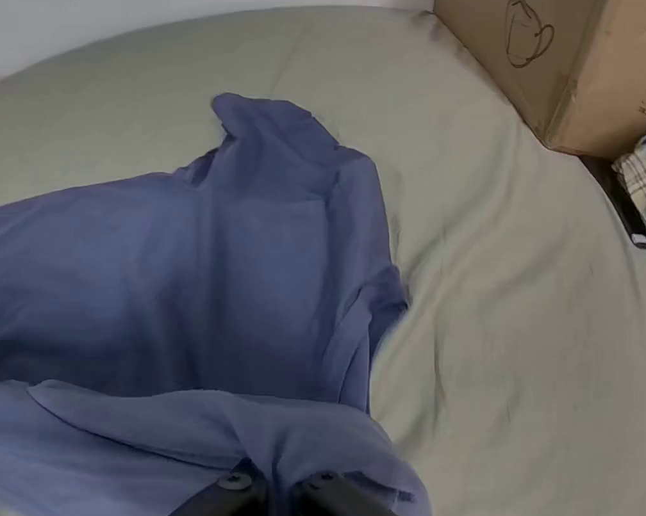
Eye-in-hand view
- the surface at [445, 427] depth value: 22.7 cm
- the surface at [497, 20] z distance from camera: 50.5 cm
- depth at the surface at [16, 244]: 31.4 cm
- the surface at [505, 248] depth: 32.2 cm
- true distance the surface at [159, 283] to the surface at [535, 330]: 32.0 cm
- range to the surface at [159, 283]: 28.4 cm
